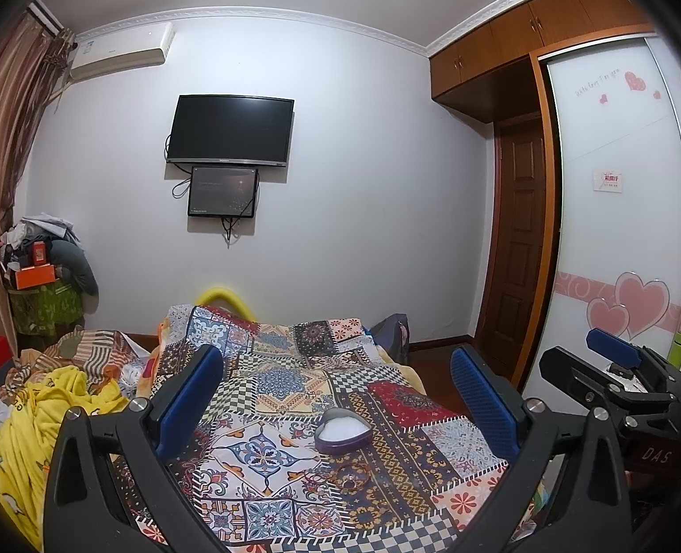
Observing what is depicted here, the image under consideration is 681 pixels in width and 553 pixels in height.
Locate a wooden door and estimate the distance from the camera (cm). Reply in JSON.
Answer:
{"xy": [518, 268], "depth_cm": 181.1}

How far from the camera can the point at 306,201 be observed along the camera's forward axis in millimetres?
1640

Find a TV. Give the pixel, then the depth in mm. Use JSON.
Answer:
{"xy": [230, 131], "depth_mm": 1333}

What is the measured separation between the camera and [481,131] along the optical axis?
6.540ft

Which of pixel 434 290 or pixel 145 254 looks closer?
pixel 145 254

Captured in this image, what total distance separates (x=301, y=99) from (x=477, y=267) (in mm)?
1981

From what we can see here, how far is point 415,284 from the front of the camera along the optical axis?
6.640 feet

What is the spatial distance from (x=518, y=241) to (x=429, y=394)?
1342 millimetres

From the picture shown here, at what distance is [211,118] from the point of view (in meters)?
1.275

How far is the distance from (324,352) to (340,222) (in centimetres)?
99.4

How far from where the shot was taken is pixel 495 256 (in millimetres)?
2055

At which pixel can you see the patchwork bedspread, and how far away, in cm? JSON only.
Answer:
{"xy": [274, 383], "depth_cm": 57.7}

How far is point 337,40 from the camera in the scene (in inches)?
57.05

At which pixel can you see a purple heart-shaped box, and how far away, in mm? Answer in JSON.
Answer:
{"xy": [343, 434], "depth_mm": 424}

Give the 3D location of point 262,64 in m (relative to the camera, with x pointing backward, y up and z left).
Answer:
(-1.344, 1.409, 0.516)

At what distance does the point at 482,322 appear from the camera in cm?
217.8

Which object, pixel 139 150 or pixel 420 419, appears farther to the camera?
pixel 139 150

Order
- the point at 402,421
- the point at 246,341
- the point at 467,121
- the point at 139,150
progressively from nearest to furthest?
1. the point at 402,421
2. the point at 246,341
3. the point at 139,150
4. the point at 467,121

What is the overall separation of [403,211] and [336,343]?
1223 millimetres

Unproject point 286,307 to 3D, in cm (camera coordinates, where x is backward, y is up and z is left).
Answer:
(-173.1, -20.4, 34.7)

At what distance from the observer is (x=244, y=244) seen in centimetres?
156.9
